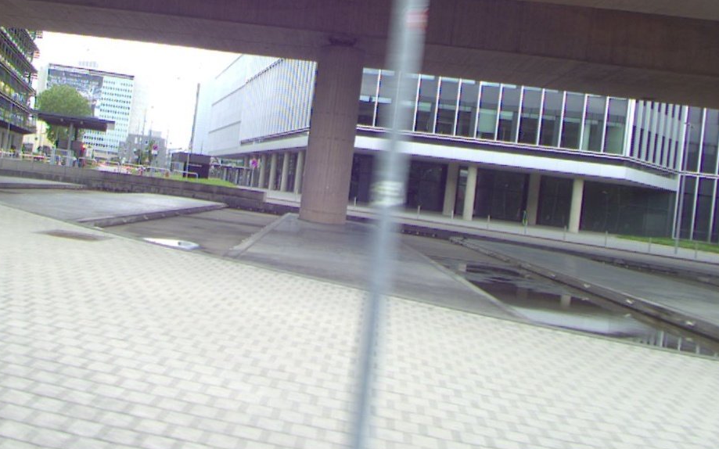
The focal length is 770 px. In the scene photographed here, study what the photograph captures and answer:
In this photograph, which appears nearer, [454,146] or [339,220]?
[339,220]

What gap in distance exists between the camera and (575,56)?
32399 millimetres

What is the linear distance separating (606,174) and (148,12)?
42.4m

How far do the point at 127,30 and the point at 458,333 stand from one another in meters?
31.3

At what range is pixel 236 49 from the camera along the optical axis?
37.2 metres

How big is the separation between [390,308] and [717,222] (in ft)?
229

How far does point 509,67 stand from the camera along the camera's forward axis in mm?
35072

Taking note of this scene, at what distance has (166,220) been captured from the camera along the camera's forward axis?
2409 centimetres

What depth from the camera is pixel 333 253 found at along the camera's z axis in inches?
642

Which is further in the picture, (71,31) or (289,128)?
(289,128)

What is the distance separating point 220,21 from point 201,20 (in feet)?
2.82

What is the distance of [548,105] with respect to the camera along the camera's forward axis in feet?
208

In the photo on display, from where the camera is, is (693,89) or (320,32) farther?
(693,89)

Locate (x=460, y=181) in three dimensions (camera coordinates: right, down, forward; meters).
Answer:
(9.01, -3.90, 72.42)

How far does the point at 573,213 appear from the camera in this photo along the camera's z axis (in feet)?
211

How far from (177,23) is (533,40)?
1506 centimetres

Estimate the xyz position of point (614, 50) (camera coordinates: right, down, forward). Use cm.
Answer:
(1019, -681, 3250)

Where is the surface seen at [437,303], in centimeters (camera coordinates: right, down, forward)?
(95, 94, 998)

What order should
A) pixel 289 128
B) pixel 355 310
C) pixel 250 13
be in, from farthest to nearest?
pixel 289 128, pixel 250 13, pixel 355 310

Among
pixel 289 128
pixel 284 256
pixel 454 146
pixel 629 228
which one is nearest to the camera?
pixel 284 256

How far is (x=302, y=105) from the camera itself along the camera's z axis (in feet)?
243

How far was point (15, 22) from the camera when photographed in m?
36.0

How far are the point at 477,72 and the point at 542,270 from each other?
53.8ft
